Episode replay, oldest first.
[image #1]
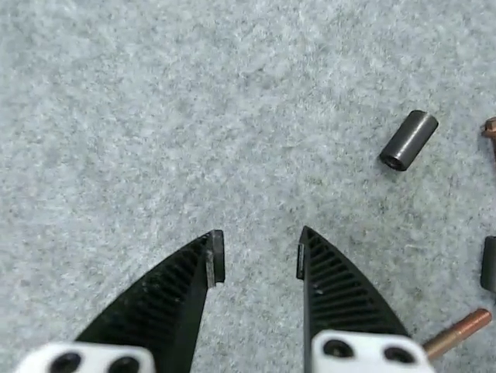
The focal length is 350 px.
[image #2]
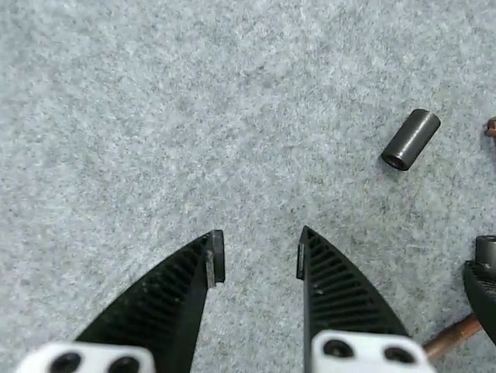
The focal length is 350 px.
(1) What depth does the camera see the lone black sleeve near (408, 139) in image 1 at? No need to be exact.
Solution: 19 cm
